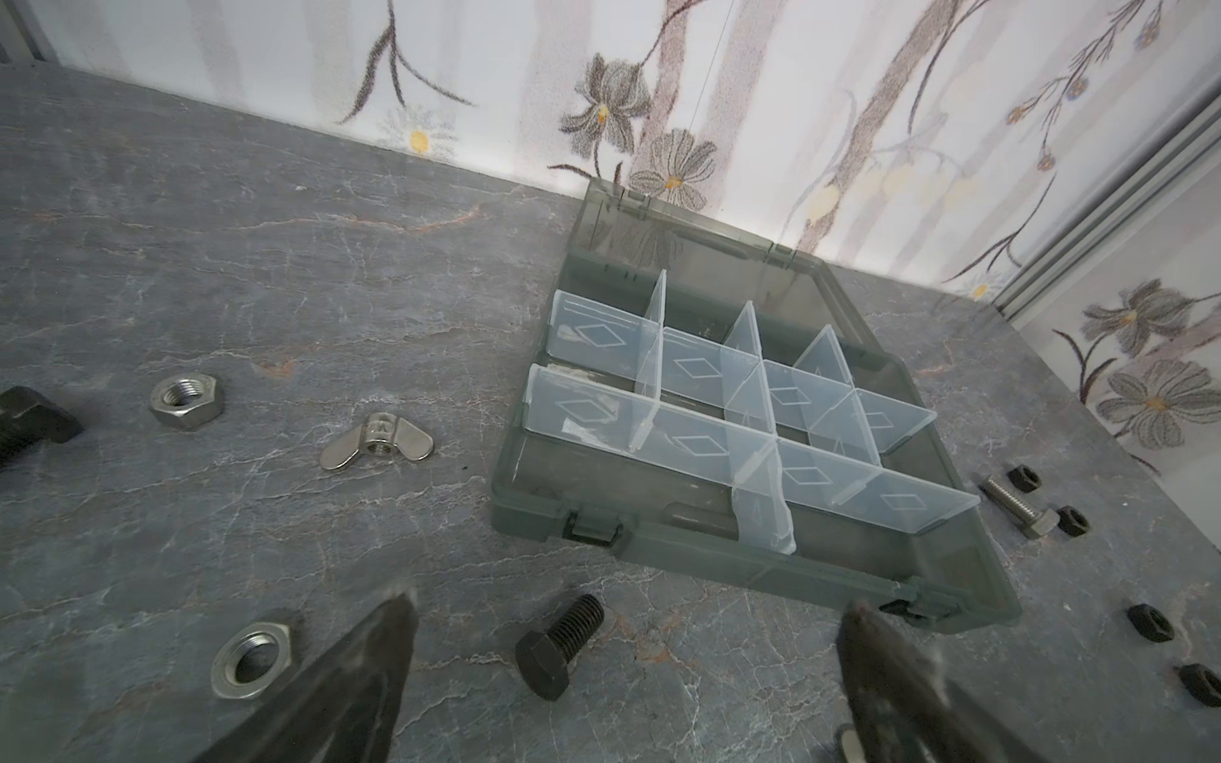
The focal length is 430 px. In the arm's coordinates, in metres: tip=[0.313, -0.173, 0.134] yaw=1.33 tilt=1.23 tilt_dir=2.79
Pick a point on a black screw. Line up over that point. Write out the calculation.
Black screw: pixel (559, 643)
Spot straight below the gripper: (530, 711)
Error right in the picture ≈ 0.007 m
Error up in the picture ≈ 0.020 m
Picture right, in the arm's axes = (cos(yaw), sin(yaw)) = (cos(1.33), sin(1.33)) = (0.238, 0.971)
Picture up, in the arm's axes = (-sin(yaw), cos(yaw)) = (-0.971, 0.238)
Move = error right * picture right + error up * picture up = 0.007 * (0.238, 0.971) + 0.020 * (-0.971, 0.238) = (-0.018, 0.012) m
Target = tip + move = (0.313, -0.173) + (-0.018, 0.012) = (0.295, -0.161) m
Length of the move = sqrt((-0.018)^2 + 0.012^2) = 0.022 m
Lined up before the move (within 0.02 m)? 0.022 >= 0.02, so no
